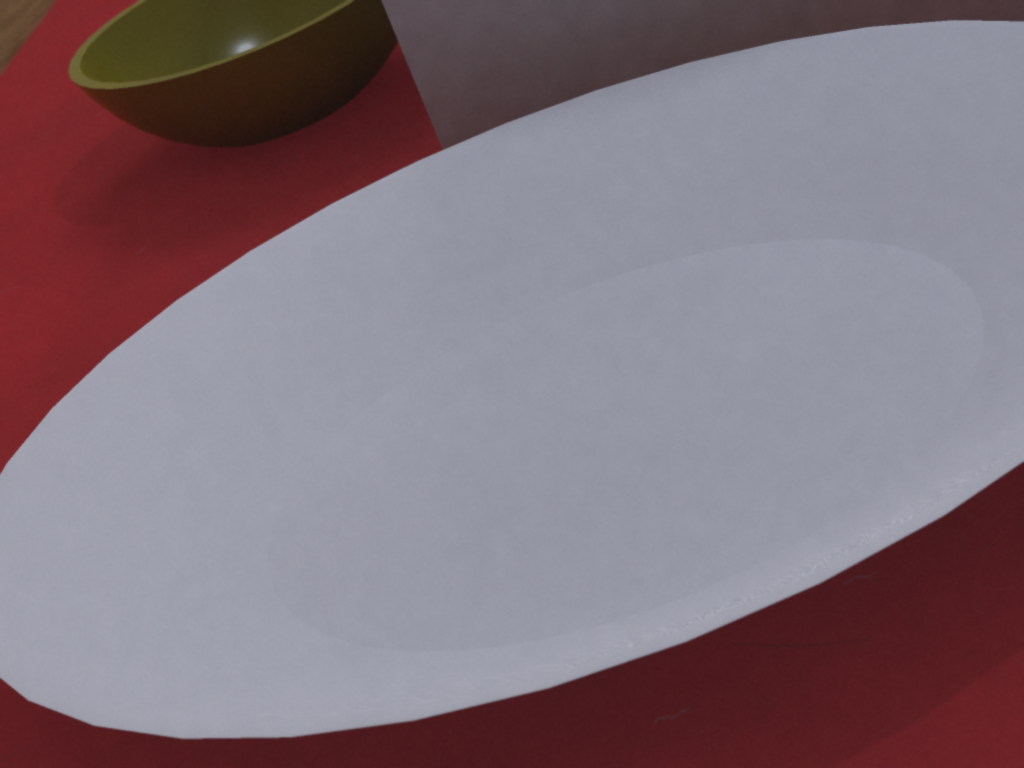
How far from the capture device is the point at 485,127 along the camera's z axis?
24.62 inches

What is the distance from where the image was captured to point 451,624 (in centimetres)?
46.0

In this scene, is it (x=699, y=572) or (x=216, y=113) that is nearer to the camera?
(x=699, y=572)

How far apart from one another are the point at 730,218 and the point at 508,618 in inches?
4.94

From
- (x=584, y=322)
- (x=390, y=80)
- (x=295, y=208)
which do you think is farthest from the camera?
(x=390, y=80)

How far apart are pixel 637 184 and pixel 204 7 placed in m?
0.22

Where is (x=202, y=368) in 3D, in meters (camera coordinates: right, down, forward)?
(-0.057, -0.003, 0.555)

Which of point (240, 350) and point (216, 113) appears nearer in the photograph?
point (240, 350)

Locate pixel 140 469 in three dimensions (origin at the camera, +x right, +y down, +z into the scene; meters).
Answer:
(-0.066, 0.015, 0.529)

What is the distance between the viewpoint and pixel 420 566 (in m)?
0.48

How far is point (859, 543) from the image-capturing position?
0.40 meters

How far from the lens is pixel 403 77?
0.72m

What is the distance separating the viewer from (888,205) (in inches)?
20.92

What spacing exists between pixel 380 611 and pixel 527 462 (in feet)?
0.14

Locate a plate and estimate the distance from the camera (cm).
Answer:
(542, 399), 52.0 cm

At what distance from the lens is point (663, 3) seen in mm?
608

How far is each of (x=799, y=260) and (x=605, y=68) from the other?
10.0 centimetres

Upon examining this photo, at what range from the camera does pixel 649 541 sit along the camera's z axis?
0.46 m
